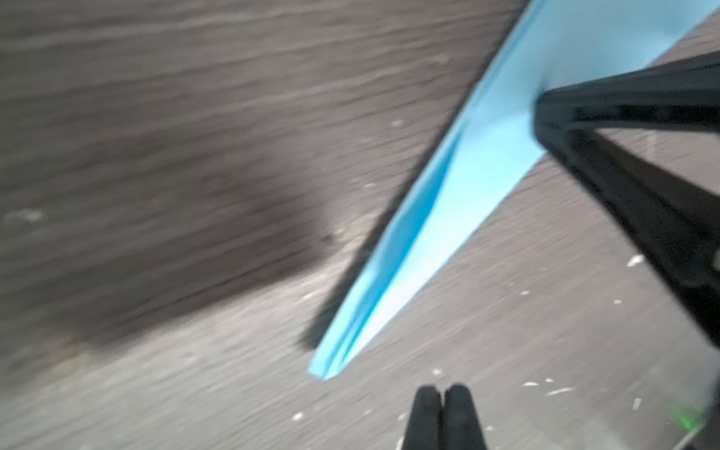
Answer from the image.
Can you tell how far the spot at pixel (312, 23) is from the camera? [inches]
About 3.7 in from the camera.
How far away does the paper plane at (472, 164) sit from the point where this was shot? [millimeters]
The depth is 126 mm.
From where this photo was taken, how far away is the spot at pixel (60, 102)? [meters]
0.085 m or so.
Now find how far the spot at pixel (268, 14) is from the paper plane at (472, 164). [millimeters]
About 69 mm apart.
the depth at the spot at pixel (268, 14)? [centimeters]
Its depth is about 9.0 cm.
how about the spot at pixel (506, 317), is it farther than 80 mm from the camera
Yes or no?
yes
